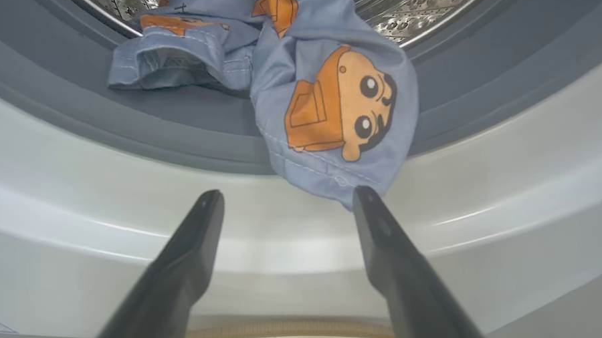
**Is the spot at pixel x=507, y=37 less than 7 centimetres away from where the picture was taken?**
No

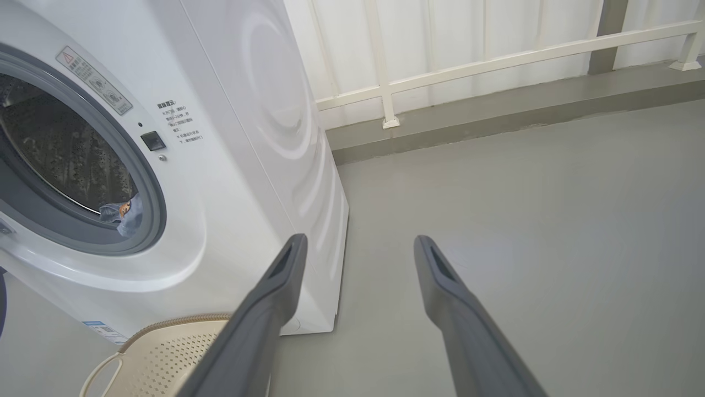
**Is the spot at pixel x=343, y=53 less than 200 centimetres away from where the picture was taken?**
Yes

